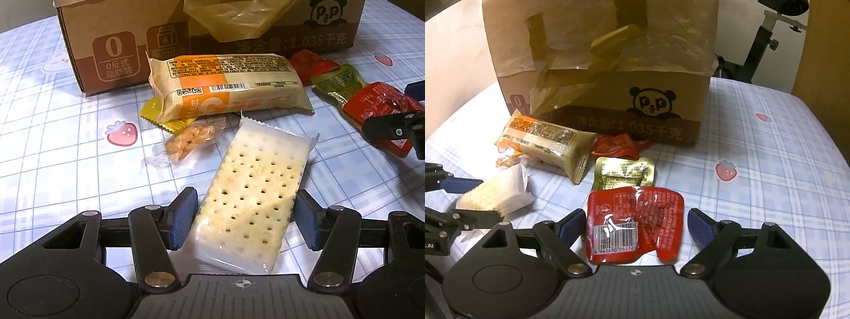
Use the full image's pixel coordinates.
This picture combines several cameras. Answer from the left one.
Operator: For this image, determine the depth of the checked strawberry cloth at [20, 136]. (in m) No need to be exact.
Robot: About 0.19 m from the camera.
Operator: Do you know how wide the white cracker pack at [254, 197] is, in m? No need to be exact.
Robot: Something like 0.04 m.
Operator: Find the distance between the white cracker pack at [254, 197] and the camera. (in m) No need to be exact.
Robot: It's roughly 0.14 m from the lens.
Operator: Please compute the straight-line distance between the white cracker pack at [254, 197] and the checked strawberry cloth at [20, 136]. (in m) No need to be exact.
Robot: Around 0.20 m, point to point.
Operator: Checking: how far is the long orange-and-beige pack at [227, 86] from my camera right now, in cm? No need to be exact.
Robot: Around 19 cm.
